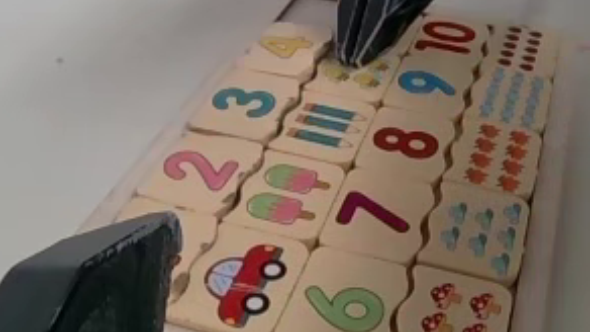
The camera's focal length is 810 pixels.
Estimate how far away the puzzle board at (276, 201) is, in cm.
24.3
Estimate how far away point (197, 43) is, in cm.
31.0
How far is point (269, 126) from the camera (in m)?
0.266
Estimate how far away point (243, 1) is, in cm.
34.0
